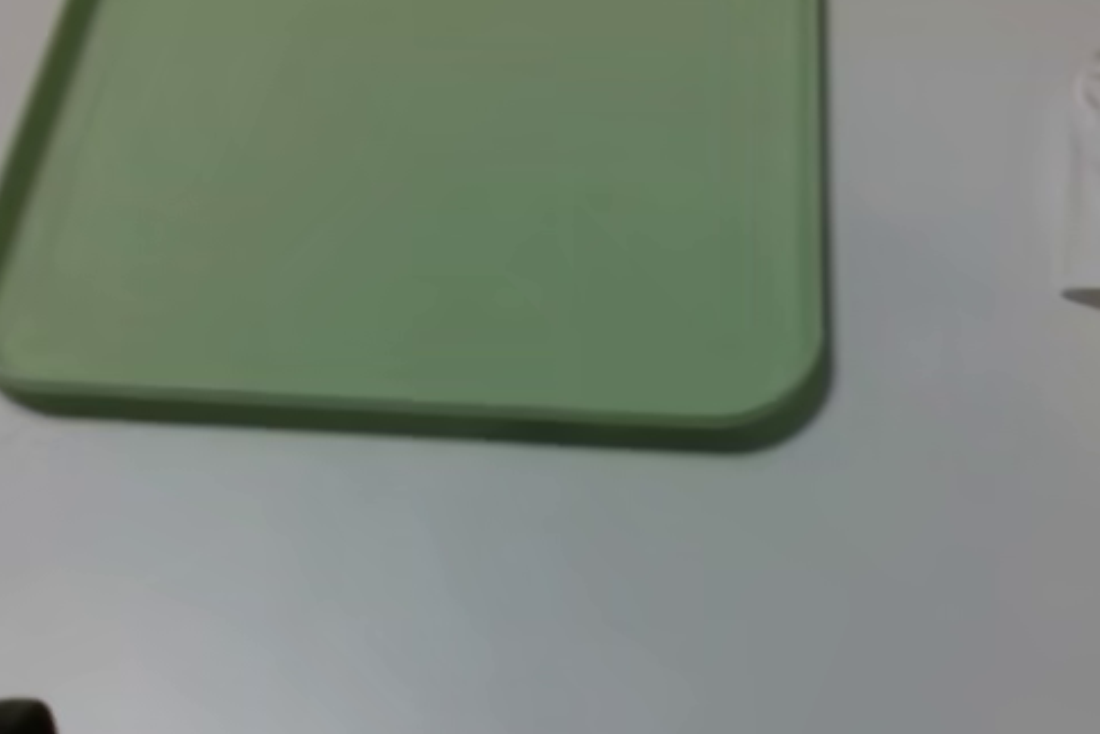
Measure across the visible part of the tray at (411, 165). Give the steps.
Actual span ≈ 26.7 cm
Edge pixels: (3, 170), (825, 170)
Span in pixels = 825 − 3 = 822 px
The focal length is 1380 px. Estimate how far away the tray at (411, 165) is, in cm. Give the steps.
Distance = focal length × actual span ÷ span in pixels = 1380 × 26.7 ÷ 822 = 44.8 cm
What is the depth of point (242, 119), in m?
0.47
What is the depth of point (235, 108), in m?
0.47
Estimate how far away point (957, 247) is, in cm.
43.1
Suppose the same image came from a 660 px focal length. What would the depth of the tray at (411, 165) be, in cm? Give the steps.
Distance = focal length × actual span ÷ span in pixels = 660 × 26.7 ÷ 822 = 21.4 cm
